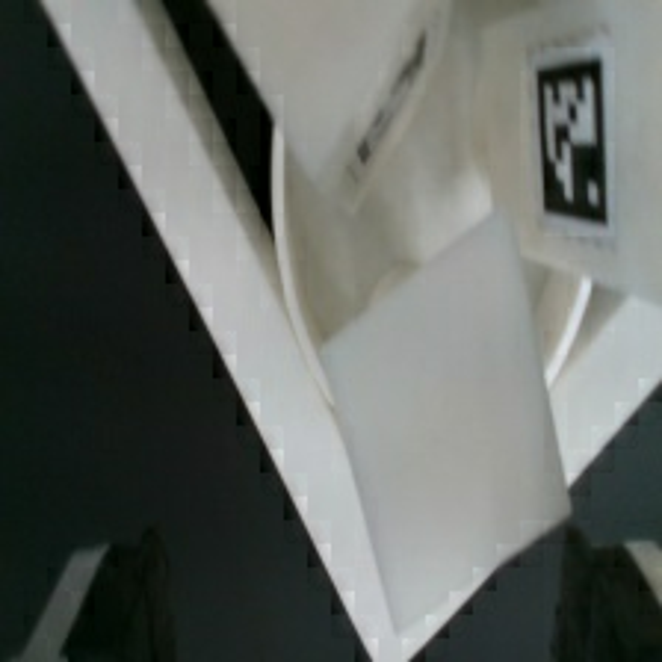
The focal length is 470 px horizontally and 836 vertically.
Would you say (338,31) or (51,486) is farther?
(51,486)

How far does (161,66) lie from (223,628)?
0.424 feet

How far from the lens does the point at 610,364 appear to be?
0.150 metres

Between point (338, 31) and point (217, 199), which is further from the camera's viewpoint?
point (217, 199)

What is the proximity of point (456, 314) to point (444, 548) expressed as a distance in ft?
0.083

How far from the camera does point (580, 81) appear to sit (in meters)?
0.107

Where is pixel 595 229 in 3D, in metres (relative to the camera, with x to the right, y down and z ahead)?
(0.060, -0.013, 0.108)

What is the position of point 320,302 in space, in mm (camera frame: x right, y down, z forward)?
(-5, -5, 169)

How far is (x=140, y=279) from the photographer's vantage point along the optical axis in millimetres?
173

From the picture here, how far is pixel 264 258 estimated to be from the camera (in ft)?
0.495

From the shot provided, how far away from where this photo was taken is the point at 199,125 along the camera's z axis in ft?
0.470

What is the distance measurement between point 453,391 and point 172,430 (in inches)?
5.14

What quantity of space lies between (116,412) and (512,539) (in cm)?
15.0

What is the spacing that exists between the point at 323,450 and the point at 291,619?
63mm

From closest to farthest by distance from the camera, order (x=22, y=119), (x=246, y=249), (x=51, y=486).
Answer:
1. (x=246, y=249)
2. (x=22, y=119)
3. (x=51, y=486)

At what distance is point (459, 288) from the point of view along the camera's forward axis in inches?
3.24

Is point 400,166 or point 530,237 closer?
point 530,237

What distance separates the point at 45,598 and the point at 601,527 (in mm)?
229

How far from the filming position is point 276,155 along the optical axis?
0.143 meters

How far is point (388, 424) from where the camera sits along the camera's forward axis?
0.085 metres

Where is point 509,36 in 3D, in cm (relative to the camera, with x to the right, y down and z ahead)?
(4.9, -4.6, 13.3)

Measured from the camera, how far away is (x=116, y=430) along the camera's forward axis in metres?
0.182

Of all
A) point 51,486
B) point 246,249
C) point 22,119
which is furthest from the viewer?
point 51,486
